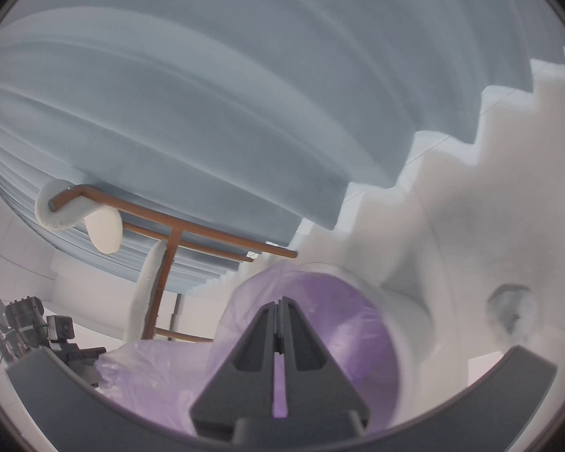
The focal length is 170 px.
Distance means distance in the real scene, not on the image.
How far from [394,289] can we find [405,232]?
121mm

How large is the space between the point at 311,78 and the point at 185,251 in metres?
0.786

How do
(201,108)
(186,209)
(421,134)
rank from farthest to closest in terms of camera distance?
(186,209), (421,134), (201,108)

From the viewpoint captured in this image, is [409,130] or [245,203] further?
[245,203]

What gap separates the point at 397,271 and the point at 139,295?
56.6 cm

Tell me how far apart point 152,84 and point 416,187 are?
544 mm

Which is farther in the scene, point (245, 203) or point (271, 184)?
point (245, 203)

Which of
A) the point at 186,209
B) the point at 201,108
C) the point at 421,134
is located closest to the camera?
the point at 201,108

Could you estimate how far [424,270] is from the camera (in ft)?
0.860

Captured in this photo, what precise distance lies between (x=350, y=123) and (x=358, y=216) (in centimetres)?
26.2

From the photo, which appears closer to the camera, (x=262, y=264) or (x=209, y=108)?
(x=209, y=108)

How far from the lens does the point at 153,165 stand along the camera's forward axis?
336 mm

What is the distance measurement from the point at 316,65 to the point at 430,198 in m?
0.324

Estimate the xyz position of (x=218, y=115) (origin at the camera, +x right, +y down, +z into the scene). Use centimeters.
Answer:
(-11.0, -18.6, 24.8)

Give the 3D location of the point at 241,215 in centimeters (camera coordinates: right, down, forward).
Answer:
(-11.5, -2.8, 47.3)

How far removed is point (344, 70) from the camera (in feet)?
0.598

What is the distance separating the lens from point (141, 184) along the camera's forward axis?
1.135ft

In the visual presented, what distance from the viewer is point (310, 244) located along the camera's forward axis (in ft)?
1.797

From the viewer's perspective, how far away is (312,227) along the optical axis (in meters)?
0.569

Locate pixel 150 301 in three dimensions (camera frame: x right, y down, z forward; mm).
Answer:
(-303, 177, 318)

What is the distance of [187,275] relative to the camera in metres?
1.020

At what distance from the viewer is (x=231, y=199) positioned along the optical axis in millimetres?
442

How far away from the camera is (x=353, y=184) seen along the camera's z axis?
41.4 centimetres
